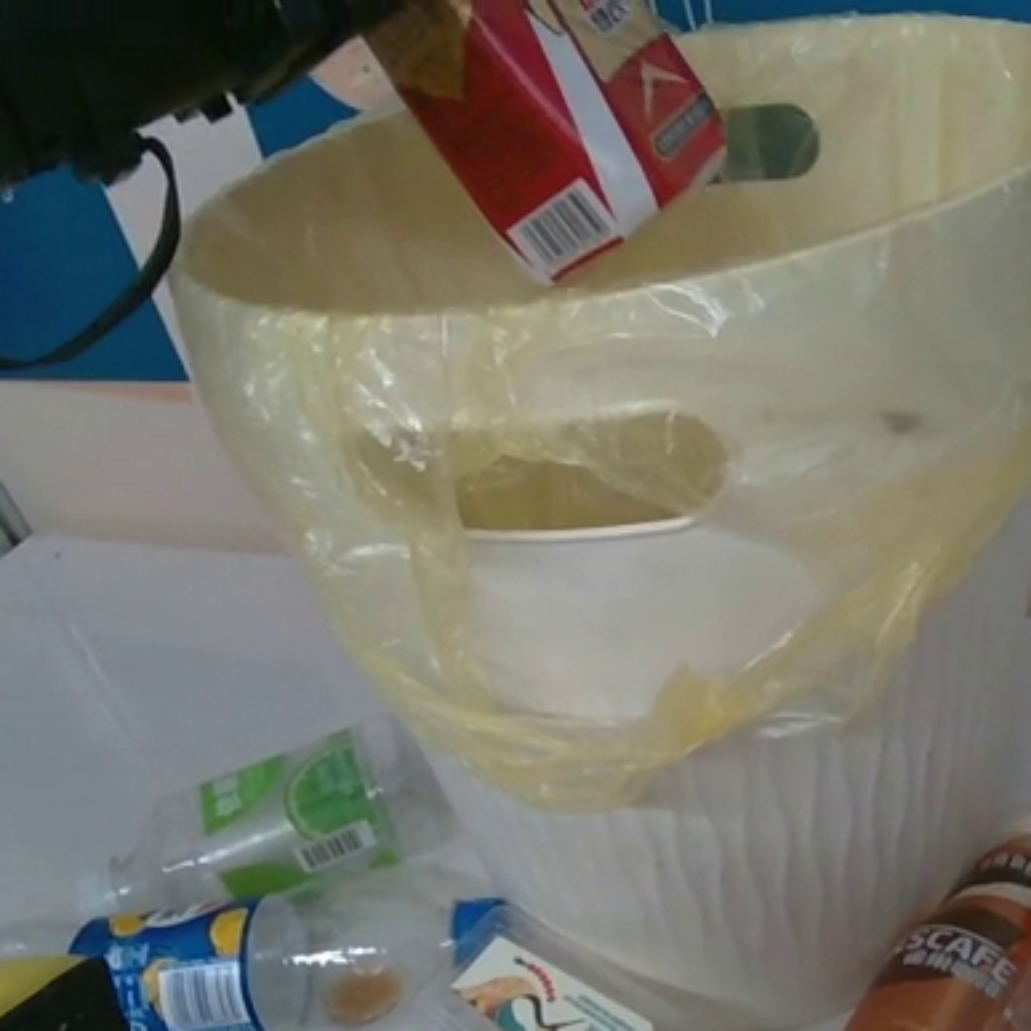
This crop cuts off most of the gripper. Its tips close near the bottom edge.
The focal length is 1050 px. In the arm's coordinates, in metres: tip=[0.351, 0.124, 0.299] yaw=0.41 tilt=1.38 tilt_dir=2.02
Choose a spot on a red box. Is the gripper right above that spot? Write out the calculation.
Red box: pixel (568, 107)
Going straight down, the gripper lands: below the picture
Offset right in the picture ≈ -0.013 m
Offset up in the picture ≈ 0.255 m
Picture right, in the arm's axes = (cos(yaw), sin(yaw)) = (cos(0.41), sin(0.41)) = (0.917, 0.399)
Picture up, in the arm's axes = (-sin(yaw), cos(yaw)) = (-0.399, 0.917)
Move = offset right × picture right + offset up × picture up = -0.013 × (0.917, 0.399) + 0.255 × (-0.399, 0.917) = (-0.114, 0.229) m
New position = tip + move = (0.351, 0.124) + (-0.114, 0.229) = (0.237, 0.353) m
Distance to move = √((-0.114)² + 0.229²) = 0.256 m
Lined up (within 0.02 m)? 0.256 ≥ 0.02, so no
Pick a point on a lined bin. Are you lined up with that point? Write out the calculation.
Lined bin: pixel (835, 720)
Going straight down, the gripper lands: below the picture
Offset right in the picture ≈ 0.034 m
Offset up in the picture ≈ 0.128 m
Picture right, in the arm's axes = (cos(yaw), sin(yaw)) = (cos(0.41), sin(0.41)) = (0.917, 0.399)
Picture up, in the arm's axes = (-sin(yaw), cos(yaw)) = (-0.399, 0.917)
Move = offset right × picture right + offset up × picture up = 0.034 × (0.917, 0.399) + 0.128 × (-0.399, 0.917) = (-0.020, 0.131) m
New position = tip + move = (0.351, 0.124) + (-0.020, 0.131) = (0.331, 0.255) m
Distance to move = √((-0.020)² + 0.131²) = 0.133 m
Lined up (within 0.02 m)? 0.133 ≥ 0.02, so no
